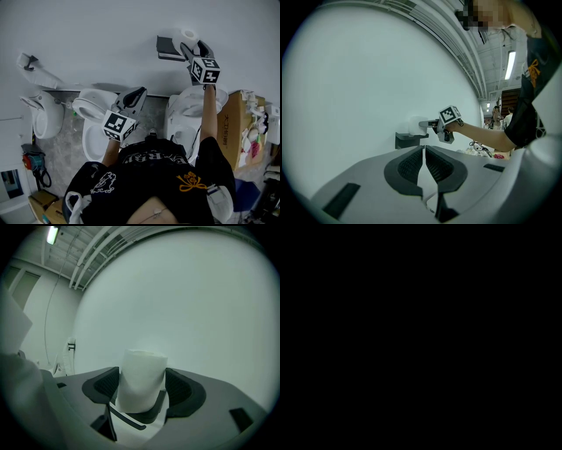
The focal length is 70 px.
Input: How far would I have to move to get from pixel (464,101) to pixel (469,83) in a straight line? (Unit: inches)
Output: ~52.3 inches
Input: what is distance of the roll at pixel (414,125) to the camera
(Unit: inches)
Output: 13.8 inches.
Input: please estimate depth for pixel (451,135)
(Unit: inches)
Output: Its depth is about 11.3 inches.
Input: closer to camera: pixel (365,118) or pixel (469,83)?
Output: Pixel (365,118) is closer to the camera.
